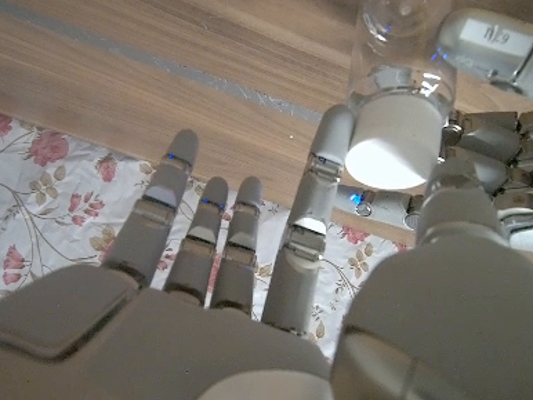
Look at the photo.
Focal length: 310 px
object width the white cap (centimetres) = 3.8
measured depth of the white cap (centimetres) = 13.7
